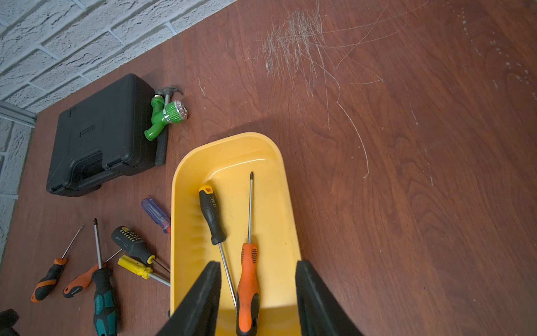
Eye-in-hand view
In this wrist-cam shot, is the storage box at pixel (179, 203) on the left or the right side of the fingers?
Left
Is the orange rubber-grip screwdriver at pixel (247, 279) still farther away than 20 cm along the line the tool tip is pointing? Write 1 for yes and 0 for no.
0
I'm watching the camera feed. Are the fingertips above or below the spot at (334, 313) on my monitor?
Above
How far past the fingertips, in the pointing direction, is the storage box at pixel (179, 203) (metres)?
0.158 m
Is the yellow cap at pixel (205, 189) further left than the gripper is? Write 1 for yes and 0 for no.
1
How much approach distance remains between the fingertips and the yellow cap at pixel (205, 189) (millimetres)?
192 mm
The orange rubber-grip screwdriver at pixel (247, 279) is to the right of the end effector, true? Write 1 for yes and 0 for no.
0
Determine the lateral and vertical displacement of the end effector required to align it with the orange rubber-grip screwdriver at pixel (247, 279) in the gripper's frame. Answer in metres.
Left by 0.017 m and down by 0.156 m
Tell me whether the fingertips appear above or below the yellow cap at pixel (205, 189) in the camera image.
Below
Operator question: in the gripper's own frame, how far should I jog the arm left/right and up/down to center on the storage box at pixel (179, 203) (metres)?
Left by 0.117 m and down by 0.081 m
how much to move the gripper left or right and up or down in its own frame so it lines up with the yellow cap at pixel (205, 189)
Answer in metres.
Left by 0.088 m and down by 0.081 m
